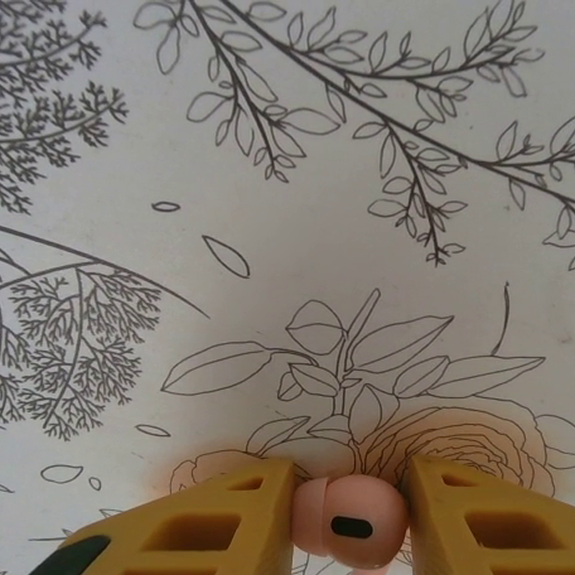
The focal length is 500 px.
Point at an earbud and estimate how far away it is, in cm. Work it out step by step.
Location: (349, 520)
Edges: (310, 481), (390, 562)
Apparent size = √((390 - 310)² + (562 - 481)²) = 114 px
Actual size ≈ 2.0 cm
Distance from the camera = focal length · actual size / apparent size = 500 · 2.0 / 114 = 8.8 cm
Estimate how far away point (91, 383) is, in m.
0.085
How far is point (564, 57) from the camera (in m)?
0.063
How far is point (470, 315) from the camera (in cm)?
7.8
